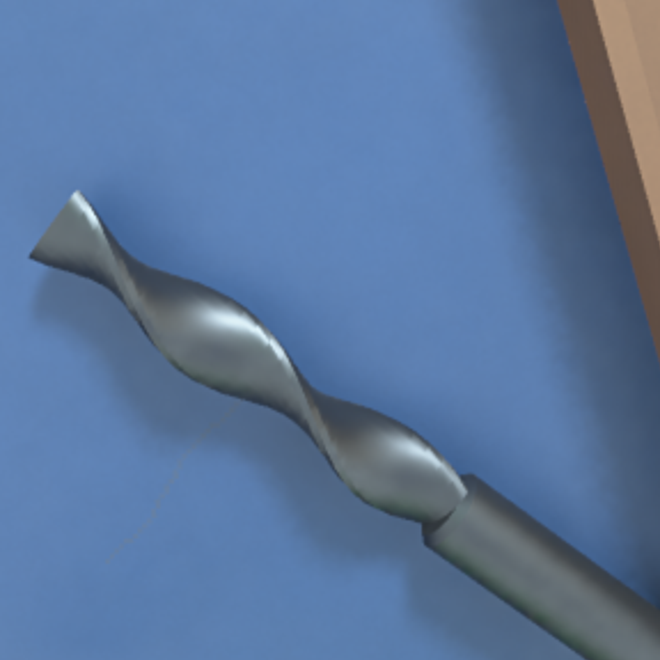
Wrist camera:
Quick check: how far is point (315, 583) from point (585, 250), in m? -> Just about 0.05 m.
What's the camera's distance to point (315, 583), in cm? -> Approximately 13 cm.
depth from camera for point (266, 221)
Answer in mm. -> 120 mm.
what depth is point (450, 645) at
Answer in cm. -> It's roughly 14 cm from the lens.
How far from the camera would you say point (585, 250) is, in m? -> Around 0.12 m.
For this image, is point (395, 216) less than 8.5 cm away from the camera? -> no
